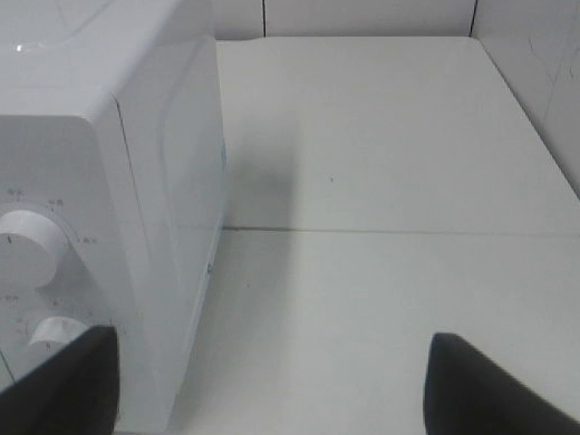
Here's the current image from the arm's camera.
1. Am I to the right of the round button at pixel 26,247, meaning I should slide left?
yep
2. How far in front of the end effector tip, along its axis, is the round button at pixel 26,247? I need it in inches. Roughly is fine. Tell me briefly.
6 inches or so.
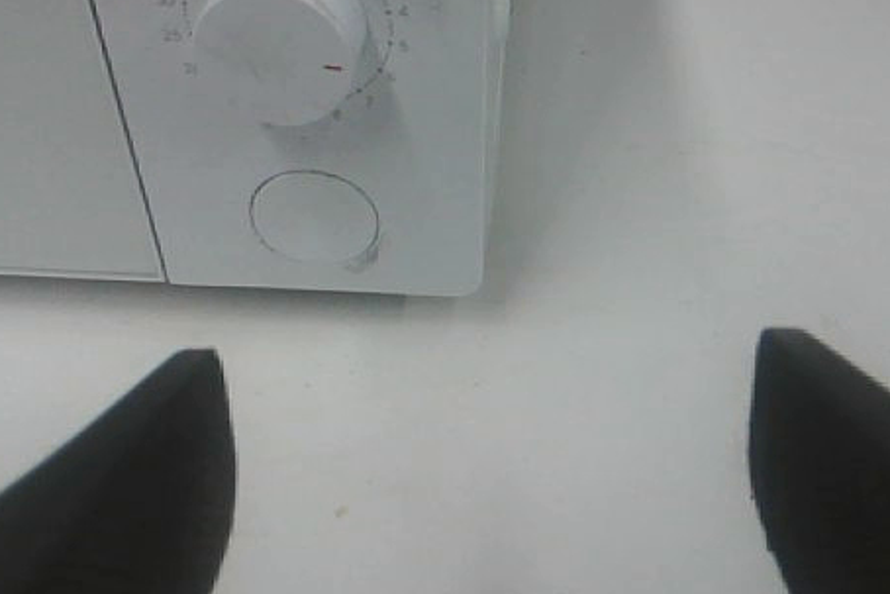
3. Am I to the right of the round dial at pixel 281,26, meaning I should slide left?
yep
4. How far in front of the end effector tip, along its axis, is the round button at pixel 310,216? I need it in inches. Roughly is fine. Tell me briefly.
5 inches or so.
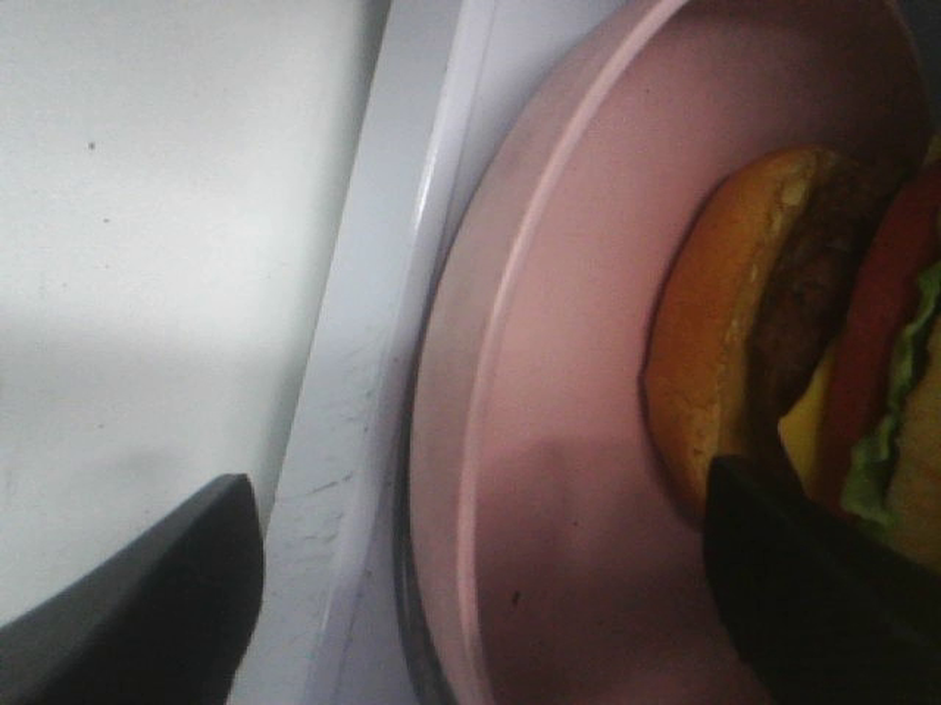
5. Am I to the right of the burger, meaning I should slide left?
nope
